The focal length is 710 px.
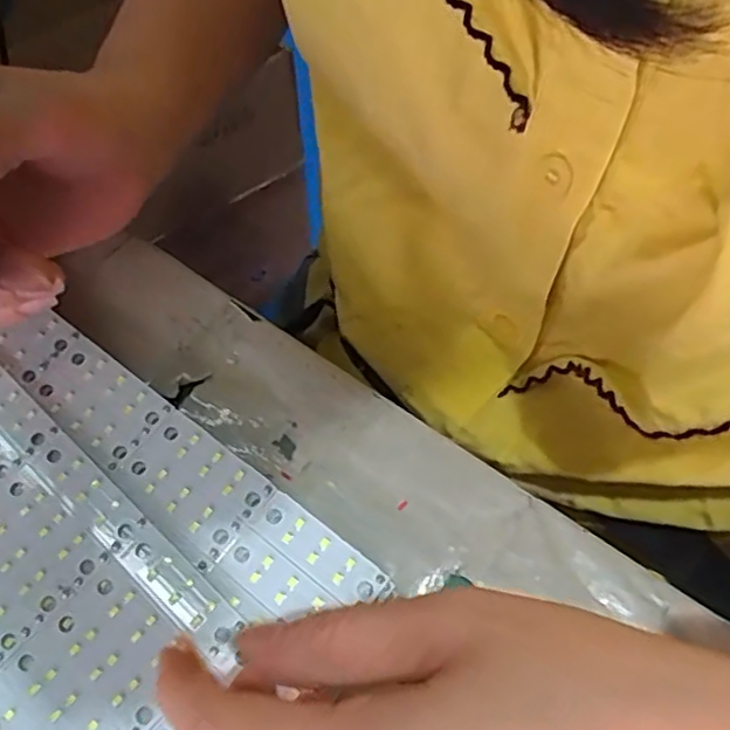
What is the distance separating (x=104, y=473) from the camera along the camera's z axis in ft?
0.74

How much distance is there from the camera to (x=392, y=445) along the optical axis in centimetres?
24.8

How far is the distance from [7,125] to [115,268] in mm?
85

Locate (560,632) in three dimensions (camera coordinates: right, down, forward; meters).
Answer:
(0.038, 0.053, 0.143)

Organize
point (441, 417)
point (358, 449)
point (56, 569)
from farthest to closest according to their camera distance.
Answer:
point (441, 417)
point (358, 449)
point (56, 569)

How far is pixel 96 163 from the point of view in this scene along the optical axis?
0.23m

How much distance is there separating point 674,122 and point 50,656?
226 mm

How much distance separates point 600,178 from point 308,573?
14.3 cm

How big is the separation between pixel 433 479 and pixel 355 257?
10.5 cm

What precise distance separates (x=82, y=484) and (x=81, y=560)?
0.03 meters

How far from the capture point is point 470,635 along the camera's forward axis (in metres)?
0.14

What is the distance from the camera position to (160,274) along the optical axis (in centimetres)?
27.6

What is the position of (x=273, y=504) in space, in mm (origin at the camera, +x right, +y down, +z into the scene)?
(-30, 46, 228)

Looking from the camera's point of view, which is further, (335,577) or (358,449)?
(358,449)

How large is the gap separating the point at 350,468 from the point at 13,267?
0.12 metres

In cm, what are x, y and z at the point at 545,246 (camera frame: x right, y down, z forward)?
(5.4, -3.6, 23.1)

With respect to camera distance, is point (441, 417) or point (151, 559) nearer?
point (151, 559)

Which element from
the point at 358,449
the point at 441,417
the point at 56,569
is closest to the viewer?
the point at 56,569

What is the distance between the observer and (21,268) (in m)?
0.20

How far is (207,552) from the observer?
8.61 inches

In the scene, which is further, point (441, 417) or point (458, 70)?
point (441, 417)

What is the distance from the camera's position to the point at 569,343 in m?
0.27

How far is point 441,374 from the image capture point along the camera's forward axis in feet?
0.92
